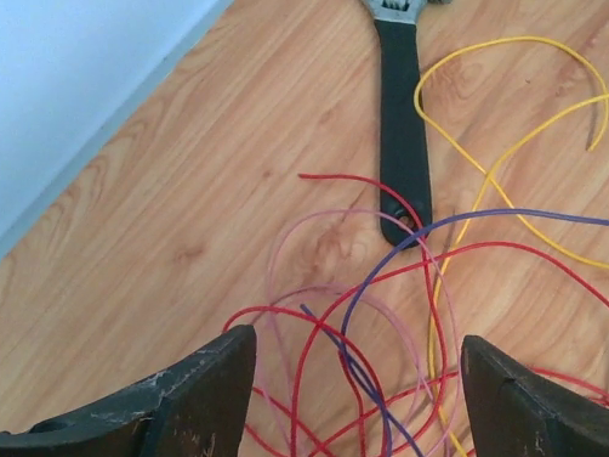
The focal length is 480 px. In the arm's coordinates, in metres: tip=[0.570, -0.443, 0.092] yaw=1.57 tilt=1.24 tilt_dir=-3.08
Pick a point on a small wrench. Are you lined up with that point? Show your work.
Small wrench: pixel (394, 6)
Going straight down, the gripper lands at: (381, 375)
Error right in the picture ≈ 0.008 m
Error up in the picture ≈ 0.201 m
Picture right, in the arm's axes = (cos(yaw), sin(yaw)) = (cos(1.57), sin(1.57)) = (0.001, 1.000)
Picture up, in the arm's axes = (-sin(yaw), cos(yaw)) = (-1.000, 0.001)
Move = error right * picture right + error up * picture up = 0.008 * (0.001, 1.000) + 0.201 * (-1.000, 0.001) = (-0.201, 0.008) m
Target = tip + move = (0.570, -0.443) + (-0.201, 0.008) = (0.369, -0.435) m
Length of the move = sqrt((-0.201)^2 + 0.008^2) = 0.201 m
Lined up (within 0.02 m)? 0.201 >= 0.02, so no
